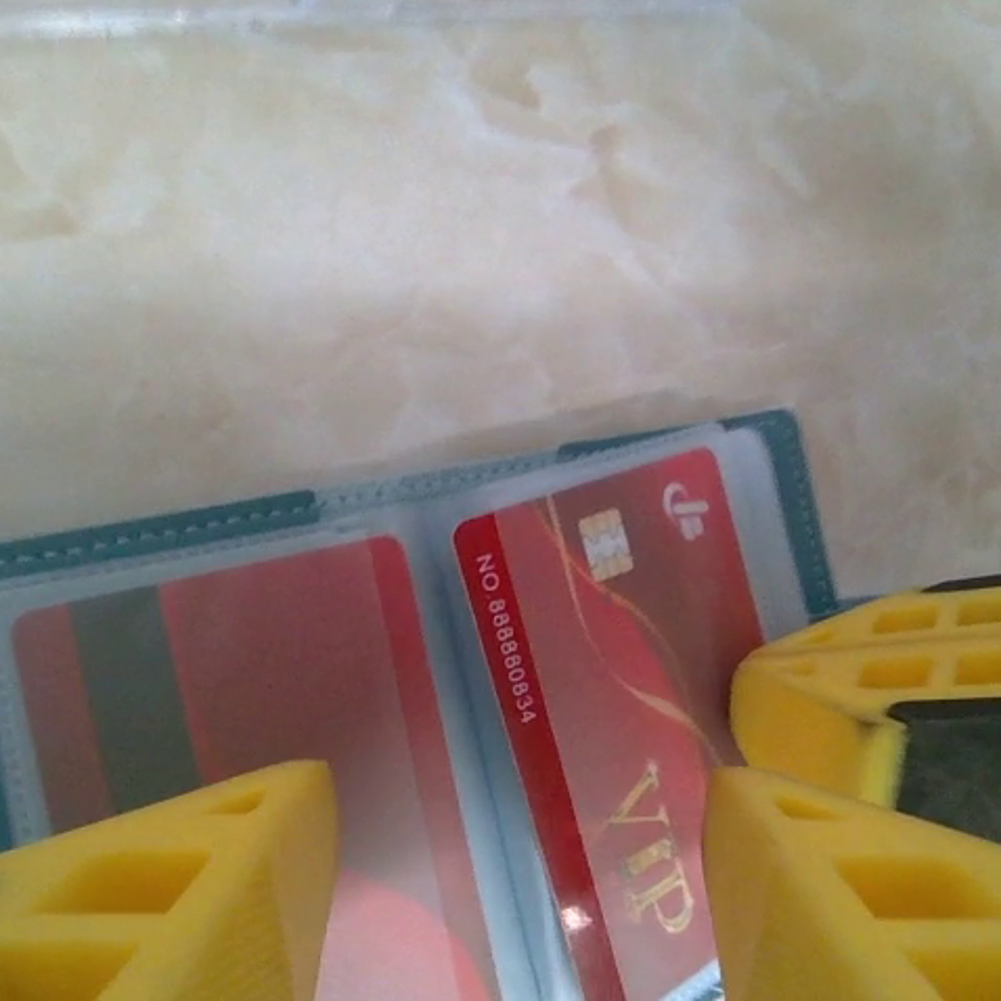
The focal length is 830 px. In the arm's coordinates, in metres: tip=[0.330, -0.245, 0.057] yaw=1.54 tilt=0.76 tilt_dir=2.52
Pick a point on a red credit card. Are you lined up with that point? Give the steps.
Red credit card: at (608, 591)
Going straight down, the gripper lands at: (413, 763)
Offset right in the picture ≈ 0.031 m
Offset up in the picture ≈ 0.026 m
Picture right, in the arm's axes = (cos(yaw), sin(yaw)) = (cos(1.54), sin(1.54)) = (0.031, 1.000)
Picture up, in the arm's axes = (-sin(yaw), cos(yaw)) = (-1.000, 0.031)
Move = offset right × picture right + offset up × picture up = 0.031 × (0.031, 1.000) + 0.026 × (-1.000, 0.031) = (-0.025, 0.032) m
Target = tip + move = (0.330, -0.245) + (-0.025, 0.032) = (0.305, -0.213) m
Length of the move = √((-0.025)² + 0.032²) = 0.041 m
Lined up (within 0.02 m)? 0.041 ≥ 0.02, so no
